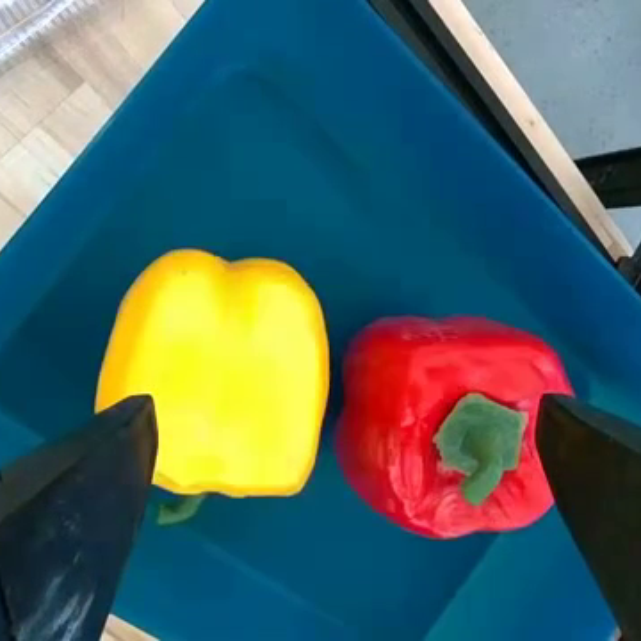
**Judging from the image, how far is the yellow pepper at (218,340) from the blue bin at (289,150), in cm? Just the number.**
10

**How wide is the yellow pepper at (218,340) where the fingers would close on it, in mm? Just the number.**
66

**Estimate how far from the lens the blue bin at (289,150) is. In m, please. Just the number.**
0.23

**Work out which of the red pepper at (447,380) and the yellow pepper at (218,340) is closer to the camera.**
yellow pepper

